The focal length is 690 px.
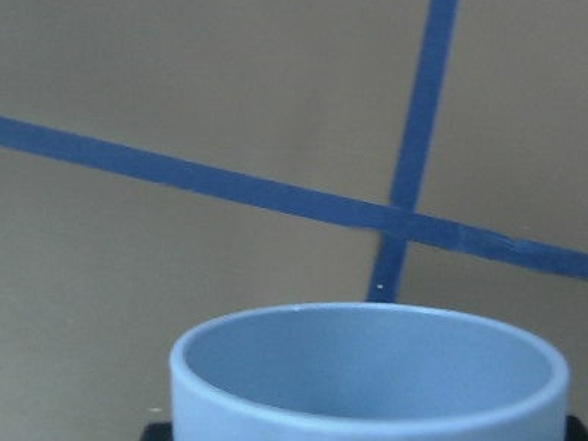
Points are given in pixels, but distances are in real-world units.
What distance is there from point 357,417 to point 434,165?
0.097m

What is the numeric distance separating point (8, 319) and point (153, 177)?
2.70 inches

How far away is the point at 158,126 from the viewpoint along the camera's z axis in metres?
0.240

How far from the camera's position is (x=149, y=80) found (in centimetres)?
24.0

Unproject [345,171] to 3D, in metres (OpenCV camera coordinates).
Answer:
(0.018, -0.017, 0.240)

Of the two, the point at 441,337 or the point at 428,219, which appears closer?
the point at 441,337

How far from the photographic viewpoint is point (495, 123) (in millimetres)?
241

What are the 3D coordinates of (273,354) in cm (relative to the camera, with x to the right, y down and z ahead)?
(-0.5, 3.7, 19.1)

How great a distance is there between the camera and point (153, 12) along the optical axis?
241 millimetres

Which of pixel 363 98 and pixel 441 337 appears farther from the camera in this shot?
pixel 363 98

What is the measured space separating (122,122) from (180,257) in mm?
51

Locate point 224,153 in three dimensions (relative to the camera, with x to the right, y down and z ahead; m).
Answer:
(-0.024, -0.023, 0.240)

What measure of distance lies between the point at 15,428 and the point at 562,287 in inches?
7.58

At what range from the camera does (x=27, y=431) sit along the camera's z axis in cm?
23.5

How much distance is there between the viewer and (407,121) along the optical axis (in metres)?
0.241

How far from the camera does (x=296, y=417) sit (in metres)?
0.126

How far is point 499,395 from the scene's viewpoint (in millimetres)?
181

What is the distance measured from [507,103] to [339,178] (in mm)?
65

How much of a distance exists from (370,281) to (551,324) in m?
0.065

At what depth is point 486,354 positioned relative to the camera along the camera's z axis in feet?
0.640
